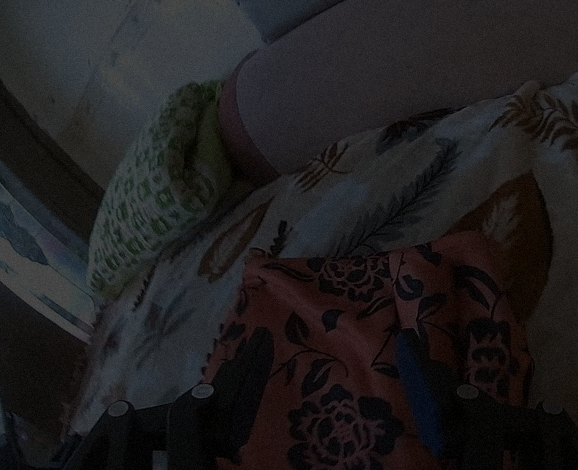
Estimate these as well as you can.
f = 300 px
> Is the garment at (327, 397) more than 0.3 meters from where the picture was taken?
no
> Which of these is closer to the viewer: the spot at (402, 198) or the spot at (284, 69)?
the spot at (402, 198)
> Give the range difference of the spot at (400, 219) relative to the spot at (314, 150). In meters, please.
-0.216 meters
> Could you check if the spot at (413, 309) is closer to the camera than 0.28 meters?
yes
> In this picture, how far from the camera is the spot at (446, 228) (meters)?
0.228 meters
